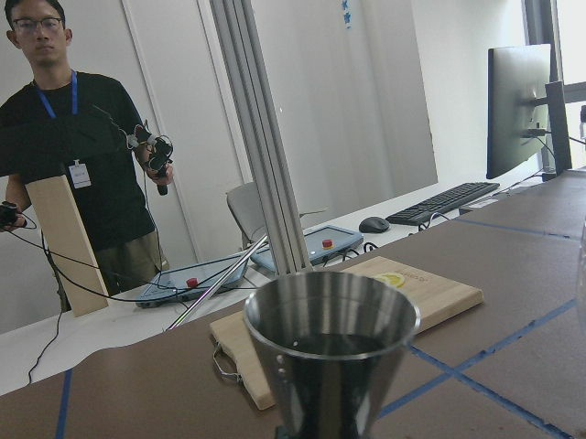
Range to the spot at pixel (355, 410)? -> 0.164 m
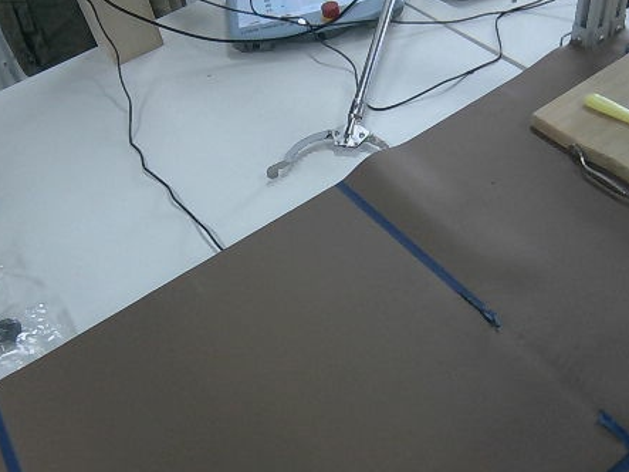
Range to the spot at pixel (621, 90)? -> 0.734 m
